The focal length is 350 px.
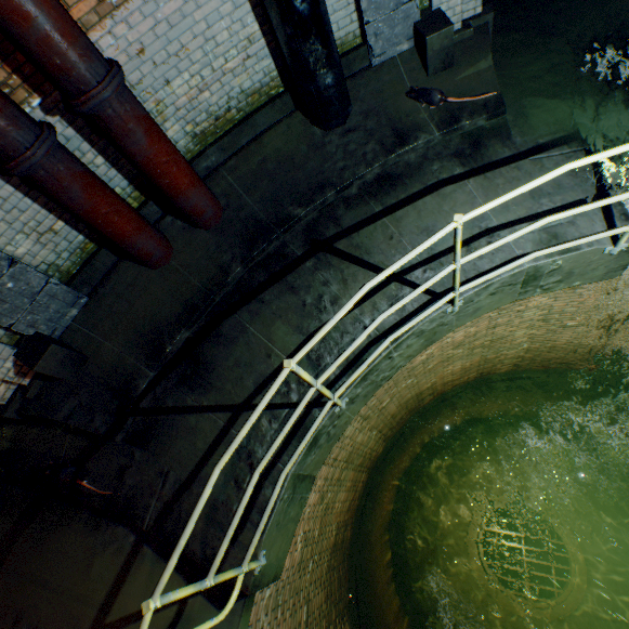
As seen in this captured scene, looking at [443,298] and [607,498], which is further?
[607,498]

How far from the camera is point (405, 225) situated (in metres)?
3.79

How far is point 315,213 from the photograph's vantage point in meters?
4.31

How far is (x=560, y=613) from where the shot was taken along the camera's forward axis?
9.98 metres

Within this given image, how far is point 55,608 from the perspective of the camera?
137 inches

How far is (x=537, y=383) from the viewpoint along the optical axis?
8.25 meters

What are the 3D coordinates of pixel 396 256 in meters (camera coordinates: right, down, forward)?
(0.87, -0.63, 3.66)

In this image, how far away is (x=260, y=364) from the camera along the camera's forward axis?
365 cm

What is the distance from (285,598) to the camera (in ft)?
14.3

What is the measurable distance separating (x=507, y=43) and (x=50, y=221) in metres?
6.14

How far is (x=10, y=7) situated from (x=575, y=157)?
5.02 meters

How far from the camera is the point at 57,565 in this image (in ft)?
12.0

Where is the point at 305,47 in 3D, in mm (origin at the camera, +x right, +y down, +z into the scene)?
(-93, -2878, 3634)

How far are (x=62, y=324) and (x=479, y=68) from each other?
5.95m

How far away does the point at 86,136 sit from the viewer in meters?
3.65

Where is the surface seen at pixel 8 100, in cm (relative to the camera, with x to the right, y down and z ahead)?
(-254, -178, 280)

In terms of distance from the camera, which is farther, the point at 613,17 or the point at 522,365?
the point at 522,365

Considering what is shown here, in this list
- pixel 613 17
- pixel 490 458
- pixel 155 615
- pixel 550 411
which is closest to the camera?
pixel 155 615

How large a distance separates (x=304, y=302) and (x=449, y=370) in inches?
153

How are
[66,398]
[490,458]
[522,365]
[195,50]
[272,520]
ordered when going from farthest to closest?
[490,458] > [522,365] > [66,398] > [195,50] > [272,520]

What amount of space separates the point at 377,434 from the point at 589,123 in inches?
217

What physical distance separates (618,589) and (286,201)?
45.1 ft

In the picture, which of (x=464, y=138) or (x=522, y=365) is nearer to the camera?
(x=464, y=138)
